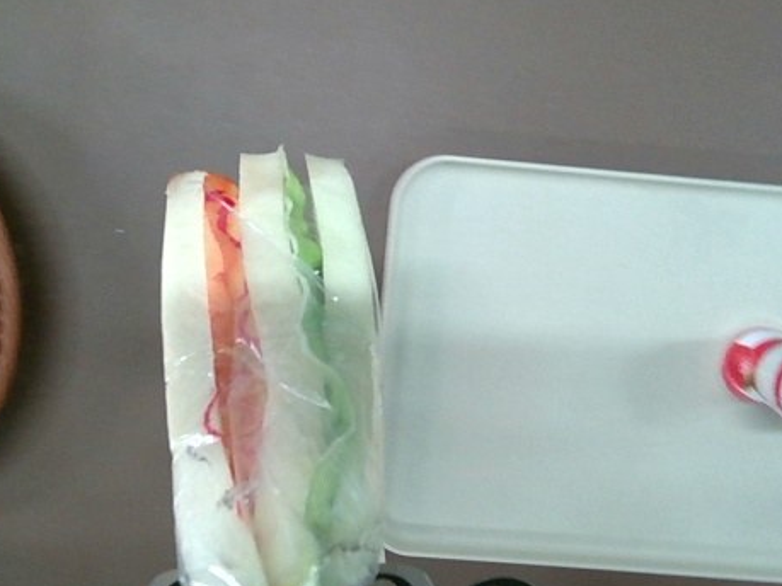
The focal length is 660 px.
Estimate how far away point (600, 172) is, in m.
0.416
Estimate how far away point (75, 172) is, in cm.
41.9
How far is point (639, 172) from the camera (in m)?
0.421
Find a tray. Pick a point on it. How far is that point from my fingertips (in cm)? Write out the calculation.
Where the fingertips would meet: at (286, 504), depth ≈ 16.3 cm
Tray: at (566, 304), depth ≈ 42.9 cm
Ahead = object depth − fingertip depth = 42.9 − 16.3 = 26.6 cm
Right of the fingertips ≈ 16.2 cm
Down from the fingertips ≈ -4.5 cm
Straight-line distance = √(ahead² + right² + down²) = √(26.6² + 16.2² + (-4.5)²) = 31.5 cm
